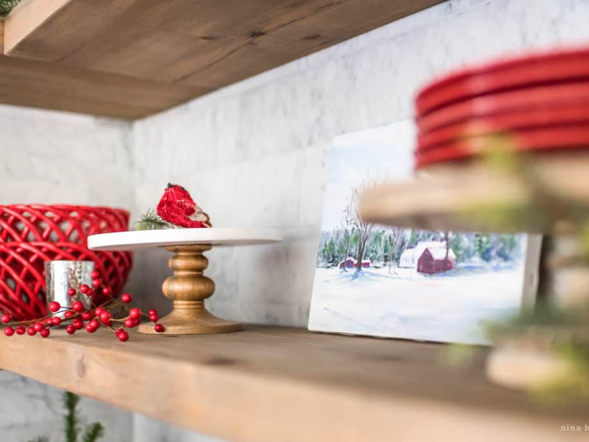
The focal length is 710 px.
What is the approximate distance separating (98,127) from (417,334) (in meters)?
1.12

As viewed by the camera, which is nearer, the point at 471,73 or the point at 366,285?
the point at 471,73

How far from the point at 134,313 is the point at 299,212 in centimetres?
35

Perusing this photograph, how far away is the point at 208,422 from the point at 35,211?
34.3 inches

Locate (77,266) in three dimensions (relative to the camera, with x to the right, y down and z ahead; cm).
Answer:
(-37, 8, 122)

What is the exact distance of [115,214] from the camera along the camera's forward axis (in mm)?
1398

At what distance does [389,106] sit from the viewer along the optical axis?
1042 millimetres

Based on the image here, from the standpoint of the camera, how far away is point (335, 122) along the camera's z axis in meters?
1.14

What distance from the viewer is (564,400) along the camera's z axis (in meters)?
0.40

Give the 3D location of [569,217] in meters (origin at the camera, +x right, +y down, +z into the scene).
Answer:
(0.17, 0.00, 0.43)

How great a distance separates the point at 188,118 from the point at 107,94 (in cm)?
18

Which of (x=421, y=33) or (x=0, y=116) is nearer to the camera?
(x=421, y=33)

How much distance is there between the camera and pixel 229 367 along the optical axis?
599 millimetres

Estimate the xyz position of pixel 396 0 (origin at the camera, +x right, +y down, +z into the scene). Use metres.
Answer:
(0.14, -0.30, 0.97)

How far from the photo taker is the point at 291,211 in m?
1.23

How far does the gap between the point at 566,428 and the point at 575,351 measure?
0.05 meters

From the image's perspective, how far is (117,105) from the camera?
1.60 m

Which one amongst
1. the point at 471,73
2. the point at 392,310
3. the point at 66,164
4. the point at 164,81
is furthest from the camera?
the point at 66,164

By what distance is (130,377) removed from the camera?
2.29 ft

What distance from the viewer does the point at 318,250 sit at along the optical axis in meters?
1.08

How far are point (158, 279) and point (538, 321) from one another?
1253 millimetres

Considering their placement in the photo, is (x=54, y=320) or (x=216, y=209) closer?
(x=54, y=320)

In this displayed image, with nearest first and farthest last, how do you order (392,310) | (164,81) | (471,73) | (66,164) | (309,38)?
(471,73) < (392,310) < (309,38) < (164,81) < (66,164)
